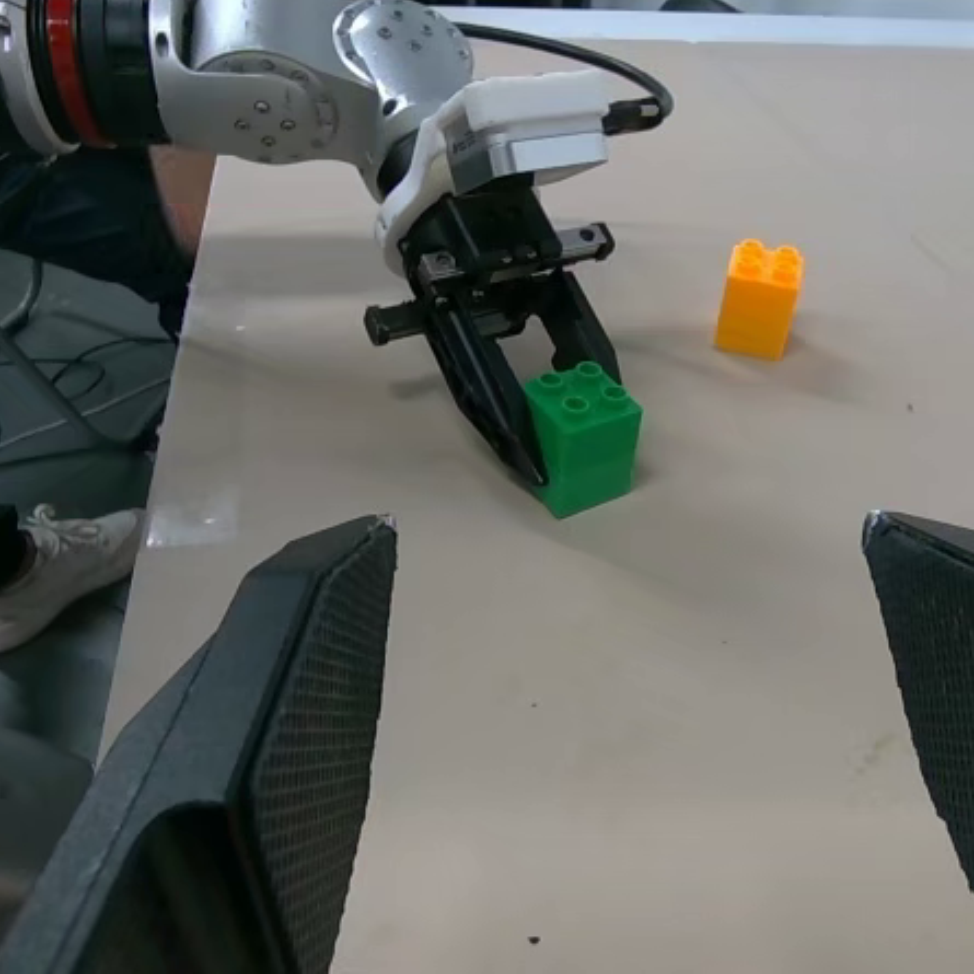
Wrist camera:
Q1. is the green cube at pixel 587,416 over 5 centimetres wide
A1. no

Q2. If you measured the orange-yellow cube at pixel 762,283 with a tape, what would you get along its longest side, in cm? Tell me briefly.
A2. Looks like 4 centimetres.

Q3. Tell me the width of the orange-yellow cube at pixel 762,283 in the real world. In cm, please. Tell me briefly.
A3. 3 centimetres or so.

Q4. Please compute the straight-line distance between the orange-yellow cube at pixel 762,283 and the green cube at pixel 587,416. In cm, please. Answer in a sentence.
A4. My estimate is 12 centimetres.

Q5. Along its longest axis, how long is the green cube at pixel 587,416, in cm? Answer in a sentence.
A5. I'd put the green cube at pixel 587,416 at 5 centimetres.

